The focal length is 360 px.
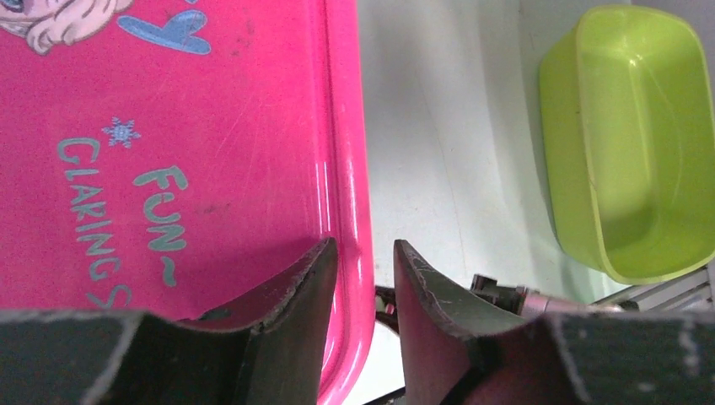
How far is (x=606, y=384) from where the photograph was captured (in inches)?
1.19

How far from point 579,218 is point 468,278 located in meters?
0.161

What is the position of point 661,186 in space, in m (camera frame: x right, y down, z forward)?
(0.488, -0.028, 0.580)

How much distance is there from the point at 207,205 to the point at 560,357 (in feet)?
0.478

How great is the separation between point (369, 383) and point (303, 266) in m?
0.329

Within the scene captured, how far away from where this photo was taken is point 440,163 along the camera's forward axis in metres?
0.437

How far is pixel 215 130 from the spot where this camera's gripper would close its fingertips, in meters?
0.075

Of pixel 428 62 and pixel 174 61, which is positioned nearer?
pixel 174 61

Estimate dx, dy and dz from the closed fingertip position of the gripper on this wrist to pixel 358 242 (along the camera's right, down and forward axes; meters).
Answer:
(0.002, -0.001, 0.005)

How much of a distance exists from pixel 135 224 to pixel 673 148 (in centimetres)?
72.5

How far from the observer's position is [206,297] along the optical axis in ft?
0.488

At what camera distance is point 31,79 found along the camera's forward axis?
0.442 feet

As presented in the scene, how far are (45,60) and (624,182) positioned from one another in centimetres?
69.2

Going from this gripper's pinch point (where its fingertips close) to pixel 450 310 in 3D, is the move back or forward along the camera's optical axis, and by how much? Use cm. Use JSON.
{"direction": "back", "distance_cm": 7.2}

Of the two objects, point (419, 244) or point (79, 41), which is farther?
point (419, 244)

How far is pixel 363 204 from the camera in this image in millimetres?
155

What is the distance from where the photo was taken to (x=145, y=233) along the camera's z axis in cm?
14.5

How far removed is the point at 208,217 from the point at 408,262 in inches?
3.49

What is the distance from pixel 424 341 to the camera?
76 mm

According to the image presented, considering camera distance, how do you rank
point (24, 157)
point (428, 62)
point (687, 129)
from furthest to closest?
point (687, 129) > point (428, 62) > point (24, 157)

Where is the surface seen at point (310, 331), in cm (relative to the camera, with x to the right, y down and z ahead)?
(-1.5, 3.9, 11.0)

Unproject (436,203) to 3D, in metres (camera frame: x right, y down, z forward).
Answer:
(0.091, 0.000, 0.432)

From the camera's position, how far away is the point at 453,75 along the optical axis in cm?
45.0

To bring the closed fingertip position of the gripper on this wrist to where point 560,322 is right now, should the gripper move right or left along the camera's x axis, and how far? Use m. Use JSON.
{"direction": "right", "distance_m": 0.021}

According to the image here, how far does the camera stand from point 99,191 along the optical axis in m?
0.140

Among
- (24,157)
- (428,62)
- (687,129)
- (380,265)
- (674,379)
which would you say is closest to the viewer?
(674,379)

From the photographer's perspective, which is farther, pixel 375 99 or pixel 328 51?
pixel 375 99
